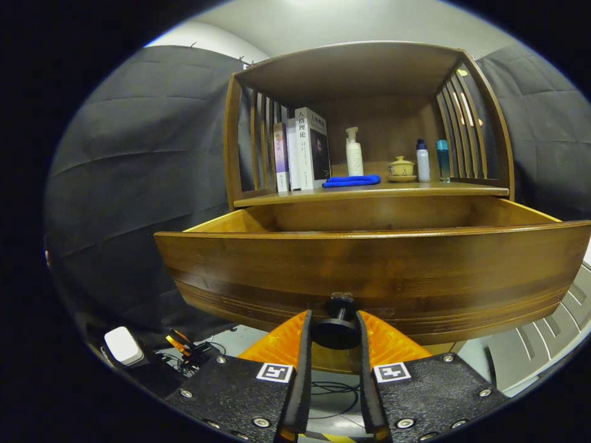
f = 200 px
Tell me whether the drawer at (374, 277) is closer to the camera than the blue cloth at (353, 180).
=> Yes.
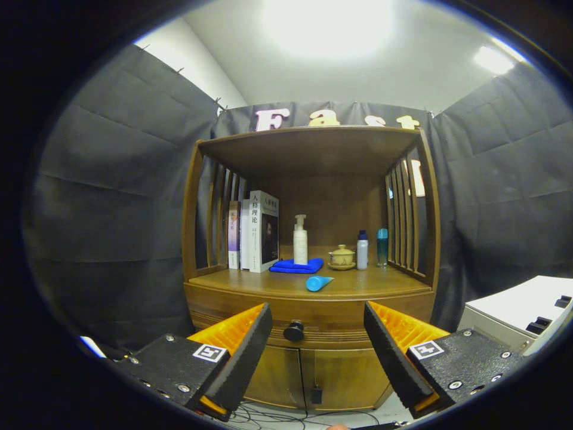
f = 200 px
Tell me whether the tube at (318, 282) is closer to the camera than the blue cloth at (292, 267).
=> Yes.
